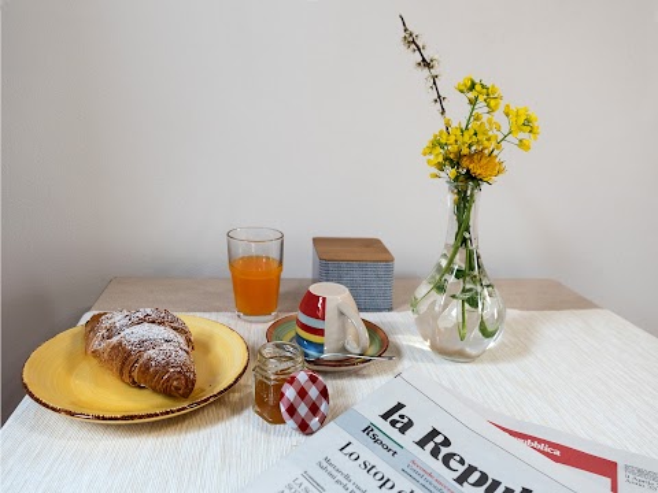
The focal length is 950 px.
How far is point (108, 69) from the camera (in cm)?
136.0
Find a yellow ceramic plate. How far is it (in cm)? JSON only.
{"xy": [117, 397], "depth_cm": 102.7}
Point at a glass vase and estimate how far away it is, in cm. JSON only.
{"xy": [459, 286], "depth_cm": 113.7}
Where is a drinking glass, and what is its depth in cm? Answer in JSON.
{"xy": [255, 270], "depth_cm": 124.0}
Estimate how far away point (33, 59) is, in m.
1.348
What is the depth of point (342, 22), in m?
1.378
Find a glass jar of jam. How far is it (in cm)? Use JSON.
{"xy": [274, 377], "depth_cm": 99.9}
